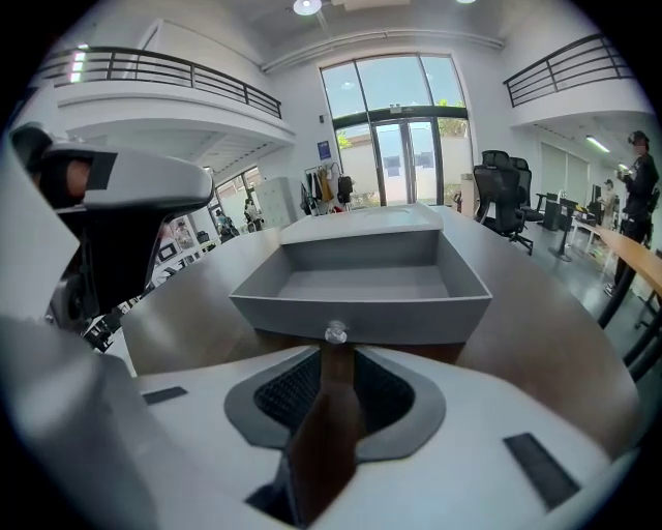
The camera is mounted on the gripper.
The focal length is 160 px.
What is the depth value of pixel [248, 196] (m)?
4.7 m
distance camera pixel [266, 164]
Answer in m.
3.9 m
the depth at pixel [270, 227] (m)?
4.5 m
